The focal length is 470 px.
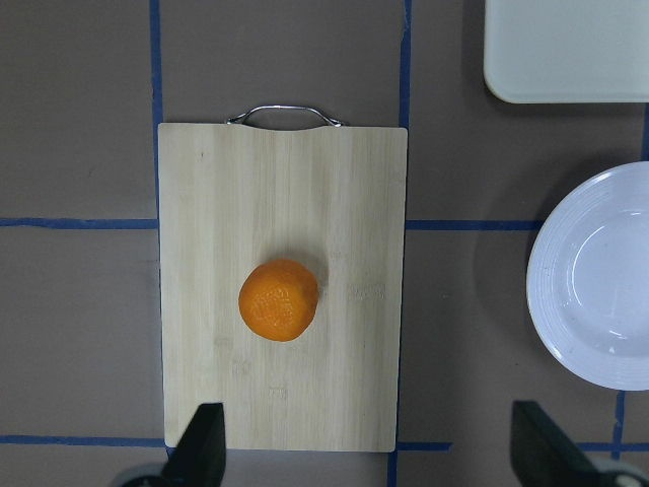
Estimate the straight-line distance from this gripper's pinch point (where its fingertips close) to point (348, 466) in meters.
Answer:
0.39

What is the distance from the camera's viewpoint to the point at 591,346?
1.534 feet

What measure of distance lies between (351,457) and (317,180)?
29.6 cm

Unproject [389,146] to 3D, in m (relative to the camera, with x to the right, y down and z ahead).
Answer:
(0.059, -0.093, 0.456)

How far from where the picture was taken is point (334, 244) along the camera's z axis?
46.7 cm

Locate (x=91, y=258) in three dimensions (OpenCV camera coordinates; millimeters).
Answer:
(-241, 16, 477)

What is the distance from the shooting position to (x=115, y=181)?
466 millimetres

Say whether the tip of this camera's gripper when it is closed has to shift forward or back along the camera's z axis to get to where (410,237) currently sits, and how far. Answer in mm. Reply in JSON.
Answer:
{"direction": "forward", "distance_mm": 311}

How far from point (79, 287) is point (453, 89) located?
0.42m

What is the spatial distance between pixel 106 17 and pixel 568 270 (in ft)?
1.68

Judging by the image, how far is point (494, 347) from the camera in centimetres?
48.8

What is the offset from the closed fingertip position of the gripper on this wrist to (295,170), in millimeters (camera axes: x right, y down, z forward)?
(-44, -129, 298)

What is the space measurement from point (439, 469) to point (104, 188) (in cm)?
45.5

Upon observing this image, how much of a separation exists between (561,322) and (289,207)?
29.2 centimetres

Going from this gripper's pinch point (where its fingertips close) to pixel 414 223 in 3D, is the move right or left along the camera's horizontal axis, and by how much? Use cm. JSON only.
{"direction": "right", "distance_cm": 7.4}

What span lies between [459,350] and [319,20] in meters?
0.36

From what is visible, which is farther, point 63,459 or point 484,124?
point 63,459

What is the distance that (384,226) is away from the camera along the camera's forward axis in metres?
0.47

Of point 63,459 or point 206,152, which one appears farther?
point 63,459

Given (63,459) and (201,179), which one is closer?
(201,179)

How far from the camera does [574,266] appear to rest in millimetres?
468

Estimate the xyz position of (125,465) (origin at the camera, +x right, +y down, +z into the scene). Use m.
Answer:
(-0.220, 0.241, 0.506)

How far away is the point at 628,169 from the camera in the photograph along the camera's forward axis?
1.431ft

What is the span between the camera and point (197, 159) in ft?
1.50

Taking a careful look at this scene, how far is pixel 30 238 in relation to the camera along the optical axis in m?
0.47
